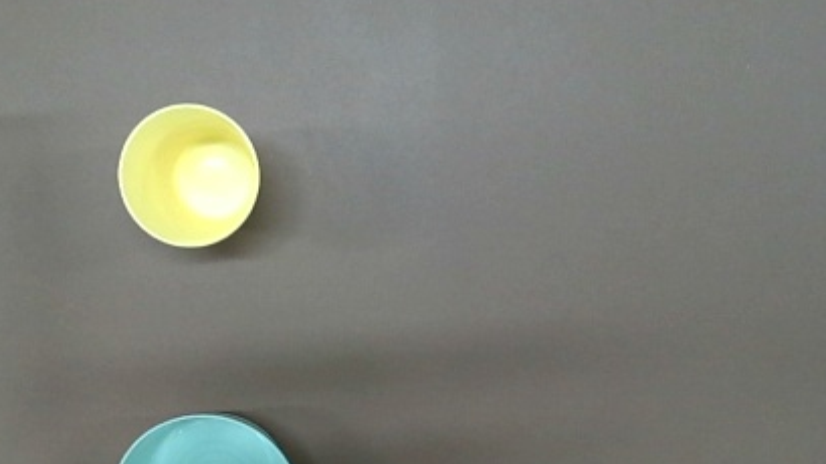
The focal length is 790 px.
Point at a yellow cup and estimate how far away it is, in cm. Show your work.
Location: (190, 164)
Opposite edges: (188, 105), (188, 247)
Size in pixels = 247 - 105 = 142 px
True size: about 8.4 cm
Distance from the camera = focal length * true size / size in pixels = 790 * 8.4 / 142 = 46.7 cm
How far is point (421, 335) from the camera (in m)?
0.514
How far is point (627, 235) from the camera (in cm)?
49.8
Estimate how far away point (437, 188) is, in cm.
49.9
